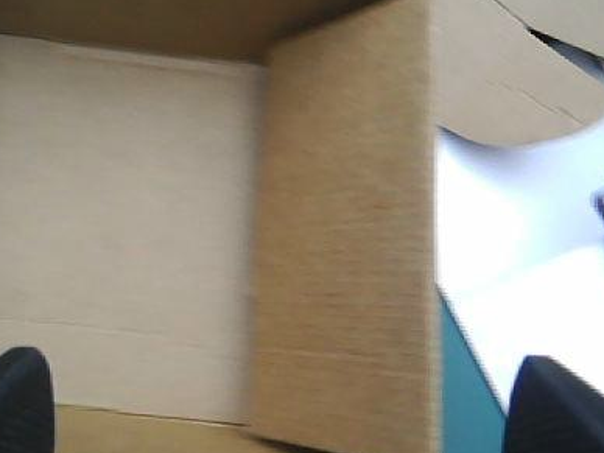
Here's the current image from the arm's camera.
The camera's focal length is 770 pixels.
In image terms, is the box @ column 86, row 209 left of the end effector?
Yes.
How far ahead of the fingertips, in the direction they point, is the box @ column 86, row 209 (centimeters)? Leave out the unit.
24.9
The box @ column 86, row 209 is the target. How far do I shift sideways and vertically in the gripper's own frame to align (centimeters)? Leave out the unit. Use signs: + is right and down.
(-9.3, 6.3)
